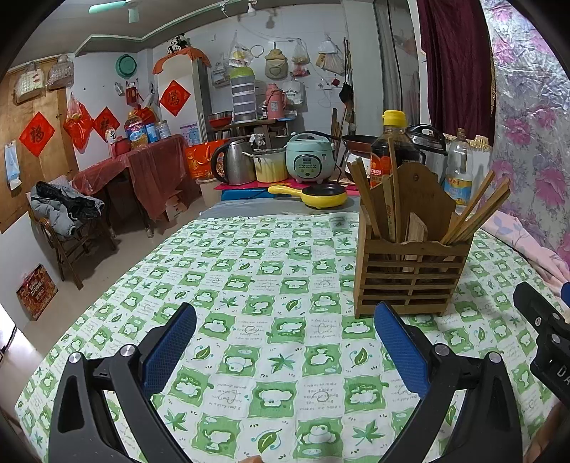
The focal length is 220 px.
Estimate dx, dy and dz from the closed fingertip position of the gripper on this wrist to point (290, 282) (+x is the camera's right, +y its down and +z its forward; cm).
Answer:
(0.6, 2.9, 21.9)

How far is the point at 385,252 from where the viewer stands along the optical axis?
0.732ft

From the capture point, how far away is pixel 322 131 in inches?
84.28

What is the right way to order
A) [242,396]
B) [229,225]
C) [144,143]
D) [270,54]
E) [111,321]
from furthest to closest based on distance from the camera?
[270,54]
[144,143]
[229,225]
[111,321]
[242,396]

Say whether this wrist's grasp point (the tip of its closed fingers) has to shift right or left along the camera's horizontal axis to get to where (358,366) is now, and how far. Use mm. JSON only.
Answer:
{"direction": "right", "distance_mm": 80}

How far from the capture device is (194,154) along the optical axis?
180.9cm

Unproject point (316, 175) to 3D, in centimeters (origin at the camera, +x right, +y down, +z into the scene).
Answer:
(12.4, -28.0, 87.8)

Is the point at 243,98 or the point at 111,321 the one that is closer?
the point at 111,321

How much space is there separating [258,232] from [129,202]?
7.723ft

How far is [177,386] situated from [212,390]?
0.139ft

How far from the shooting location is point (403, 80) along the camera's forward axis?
1465mm

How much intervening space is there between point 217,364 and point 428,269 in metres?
0.273

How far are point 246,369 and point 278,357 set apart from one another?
0.040 metres

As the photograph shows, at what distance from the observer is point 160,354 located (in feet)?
0.212

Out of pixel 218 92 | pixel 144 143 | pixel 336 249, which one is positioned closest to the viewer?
pixel 336 249

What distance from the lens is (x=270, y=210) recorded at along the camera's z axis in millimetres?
685

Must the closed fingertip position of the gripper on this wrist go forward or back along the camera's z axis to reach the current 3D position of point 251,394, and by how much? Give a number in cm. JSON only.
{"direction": "forward", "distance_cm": 5.3}

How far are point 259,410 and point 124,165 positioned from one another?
63.97 inches

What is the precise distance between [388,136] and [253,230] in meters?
0.383

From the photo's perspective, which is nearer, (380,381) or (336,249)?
(380,381)

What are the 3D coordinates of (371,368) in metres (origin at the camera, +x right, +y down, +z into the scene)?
(0.094, 0.138, 0.201)

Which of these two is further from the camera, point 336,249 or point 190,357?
point 336,249

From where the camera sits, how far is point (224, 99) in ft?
6.683

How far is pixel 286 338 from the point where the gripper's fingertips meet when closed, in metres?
0.146

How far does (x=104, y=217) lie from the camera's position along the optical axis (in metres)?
1.559

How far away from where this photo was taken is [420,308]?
0.247 meters

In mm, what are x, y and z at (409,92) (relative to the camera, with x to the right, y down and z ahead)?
(1173, -1435, 1467)
